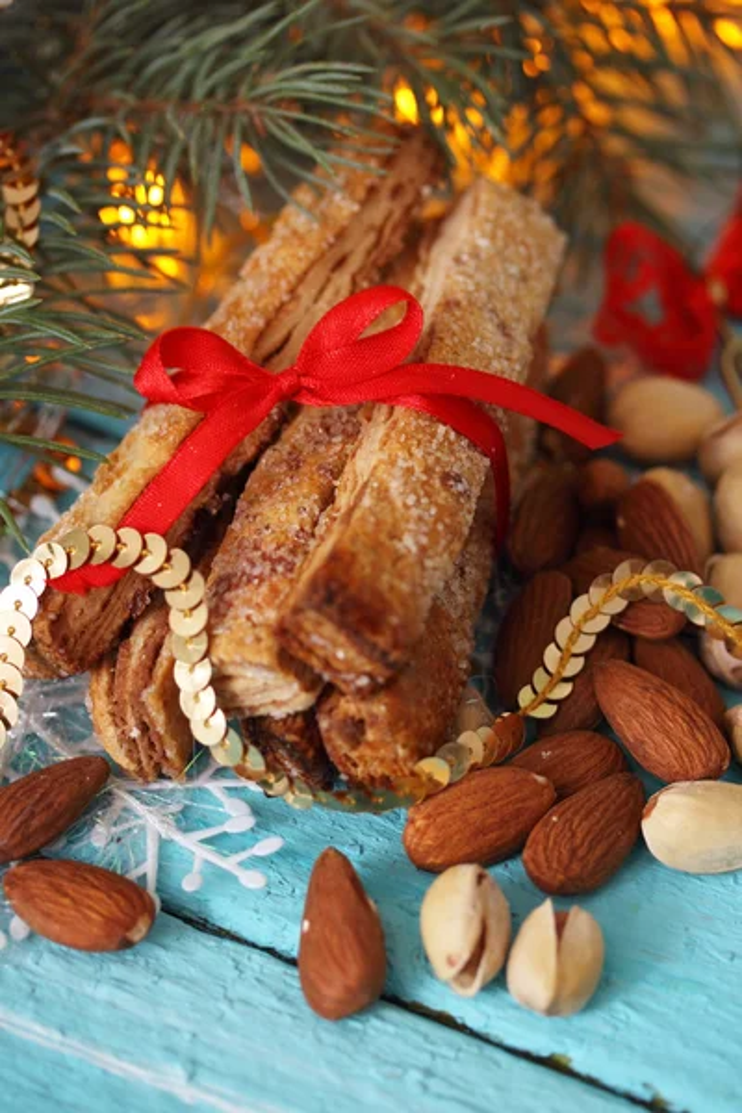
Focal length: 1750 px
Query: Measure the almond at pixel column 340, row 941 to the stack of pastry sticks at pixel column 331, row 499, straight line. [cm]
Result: 7
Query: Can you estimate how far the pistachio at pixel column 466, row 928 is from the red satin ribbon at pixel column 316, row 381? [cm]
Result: 9
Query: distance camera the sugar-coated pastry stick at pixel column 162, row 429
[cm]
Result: 27
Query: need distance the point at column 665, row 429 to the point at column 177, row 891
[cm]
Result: 14
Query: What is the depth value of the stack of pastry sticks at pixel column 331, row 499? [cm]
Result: 26
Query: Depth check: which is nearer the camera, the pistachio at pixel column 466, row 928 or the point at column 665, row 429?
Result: pistachio at pixel column 466, row 928
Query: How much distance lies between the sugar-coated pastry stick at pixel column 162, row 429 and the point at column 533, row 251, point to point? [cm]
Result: 8
